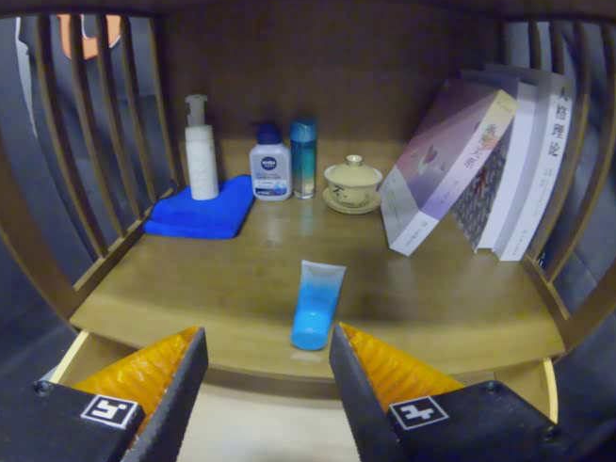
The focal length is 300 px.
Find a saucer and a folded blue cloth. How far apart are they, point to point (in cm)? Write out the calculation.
Saucer: pixel (365, 208), depth ≈ 40.5 cm
Folded blue cloth: pixel (202, 215), depth ≈ 39.3 cm
Difference across the image ≈ 22.0 cm
Depth difference = 40.5 - 39.3 = 1.2 cm
Straight-line distance = √(difference across the image² + depth difference²) = √(22.0² + 1.2²) = 22.0 cm
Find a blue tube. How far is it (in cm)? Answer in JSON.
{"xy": [316, 306], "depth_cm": 23.7}
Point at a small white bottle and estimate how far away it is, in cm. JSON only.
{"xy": [269, 164], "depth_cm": 42.9}
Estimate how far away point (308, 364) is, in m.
0.212
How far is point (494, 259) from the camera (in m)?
0.299
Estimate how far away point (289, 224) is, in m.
0.402
